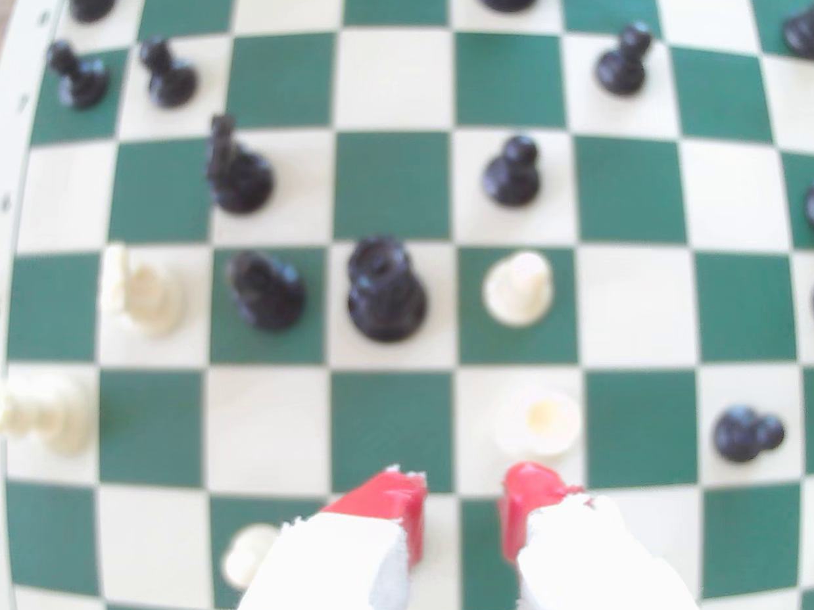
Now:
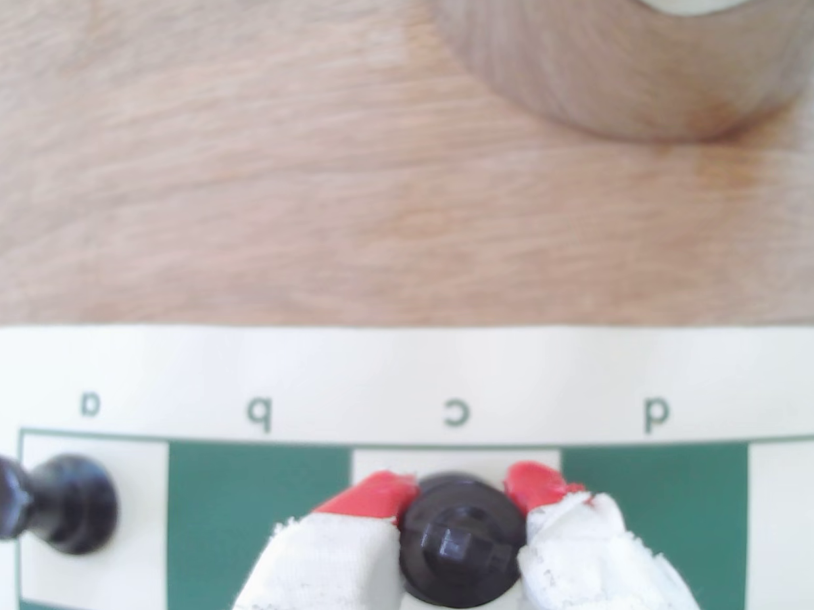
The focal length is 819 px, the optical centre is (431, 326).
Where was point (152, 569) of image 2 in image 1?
[129, 20]
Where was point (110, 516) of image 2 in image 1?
out of view
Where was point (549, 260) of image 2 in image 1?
out of view
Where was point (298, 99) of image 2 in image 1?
out of view
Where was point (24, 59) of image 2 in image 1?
out of view
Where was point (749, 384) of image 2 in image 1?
out of view
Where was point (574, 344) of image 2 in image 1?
out of view
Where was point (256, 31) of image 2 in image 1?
out of view
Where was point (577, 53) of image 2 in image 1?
out of view
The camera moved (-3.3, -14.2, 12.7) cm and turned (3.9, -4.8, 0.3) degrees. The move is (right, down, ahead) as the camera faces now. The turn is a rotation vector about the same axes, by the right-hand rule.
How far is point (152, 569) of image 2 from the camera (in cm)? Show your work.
Match in image 1: (129, 20)
Lens distortion: too large to triangulate
Depth ≈ 14.7 cm
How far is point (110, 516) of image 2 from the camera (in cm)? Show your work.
Match in image 1: out of view, so can't triangulate
Depth ≈ 14.8 cm
